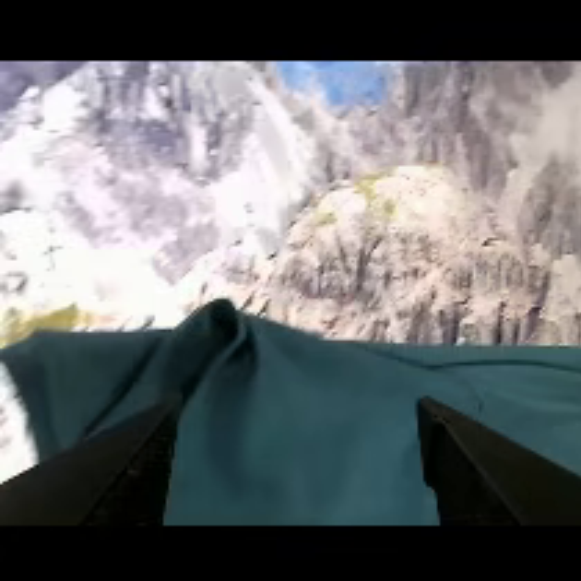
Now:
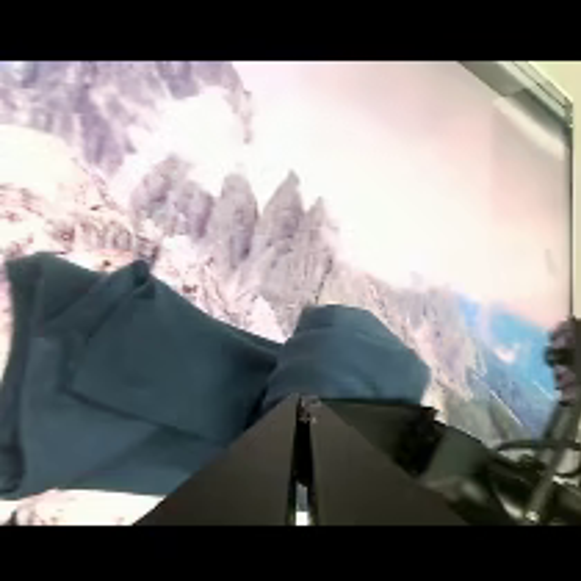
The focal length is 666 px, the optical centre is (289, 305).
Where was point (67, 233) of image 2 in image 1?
[465, 279]
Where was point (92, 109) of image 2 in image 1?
[473, 123]
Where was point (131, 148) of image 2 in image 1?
[513, 161]
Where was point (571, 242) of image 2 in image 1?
out of view
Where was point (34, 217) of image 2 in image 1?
[435, 267]
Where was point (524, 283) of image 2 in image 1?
out of view
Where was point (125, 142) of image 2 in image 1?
[507, 156]
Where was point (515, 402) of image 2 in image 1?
out of view
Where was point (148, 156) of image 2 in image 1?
[529, 167]
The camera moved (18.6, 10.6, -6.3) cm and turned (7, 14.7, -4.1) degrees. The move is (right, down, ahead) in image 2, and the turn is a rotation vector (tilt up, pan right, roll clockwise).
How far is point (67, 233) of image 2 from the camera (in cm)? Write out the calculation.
In image 1: (465, 279)
Lens distortion: small
With the camera's turn undone = (465, 279) rotated by (-7, -14.7, 4.1) degrees = (289, 367)
Disparity in x = 289 − 67 = 222 px
Pixels from centre = 289 − 289 = 0 px
Depth = (focal length × move right − pixels from centre × move ahead) / disparity = (666 × 18.6 − 0 × (-6.3)) / 222 = (12387.6 − 0) / 222 = 12387.6 / 222 = 55.8 cm
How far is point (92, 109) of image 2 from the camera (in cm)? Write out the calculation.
In image 1: (473, 123)
Lens distortion: small
With the camera's turn undone = (473, 123) rotated by (-7, -14.7, 4.1) degrees = (304, 220)
Disparity in x = 304 − 92 = 212 px
Pixels from centre = 304 − 289 = 15 px
Depth = (focal length × move right − pixels from centre × move ahead) / disparity = (666 × 18.6 − 15 × (-6.3)) / 212 = (12387.6 − (-94.5)) / 212 = 12482.1 / 212 = 58.9 cm
